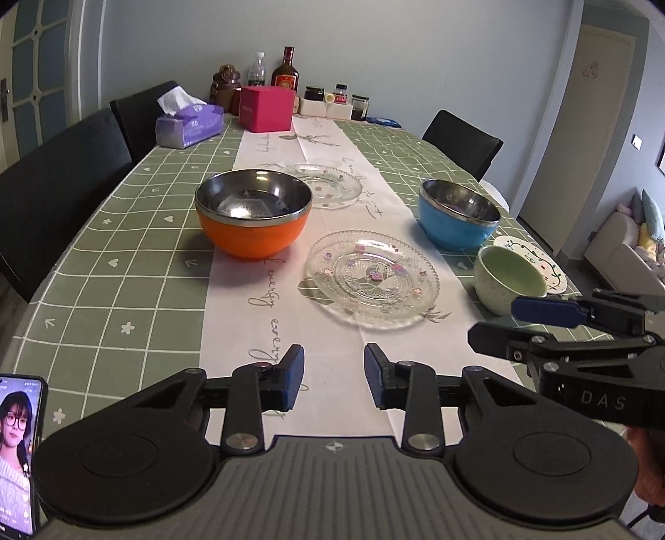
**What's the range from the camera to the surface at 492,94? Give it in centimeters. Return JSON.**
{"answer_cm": 111.1}

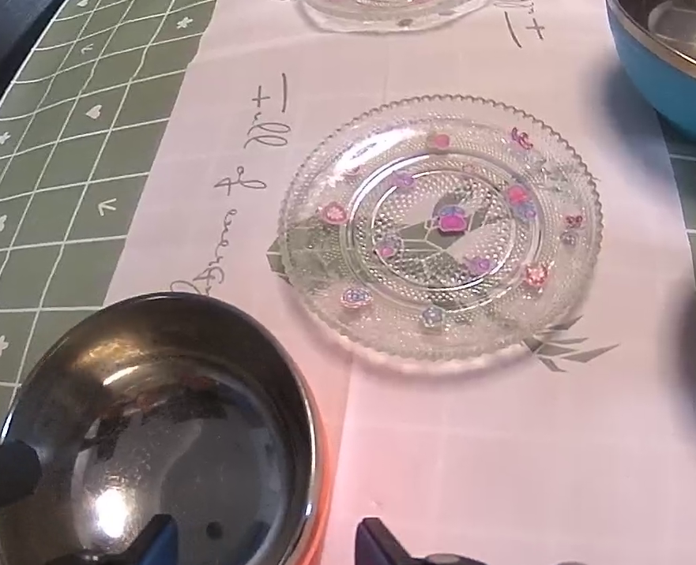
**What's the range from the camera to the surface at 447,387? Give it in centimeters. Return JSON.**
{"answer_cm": 24.0}

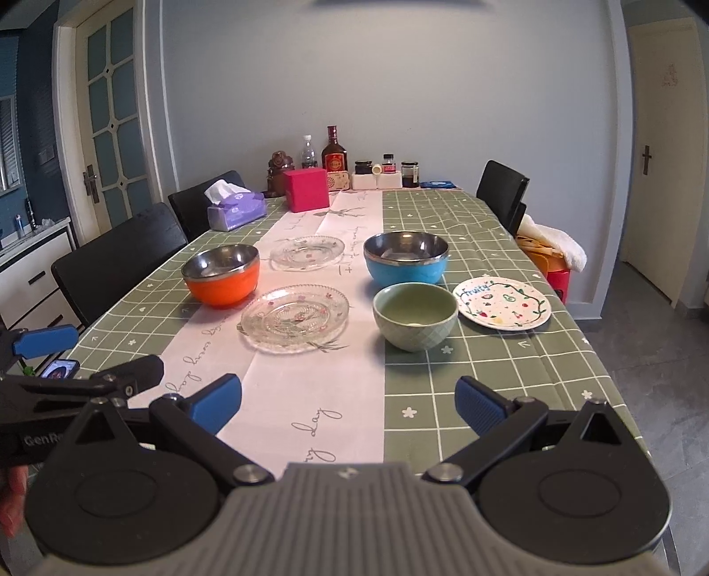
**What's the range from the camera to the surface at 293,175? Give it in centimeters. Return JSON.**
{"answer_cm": 93.4}

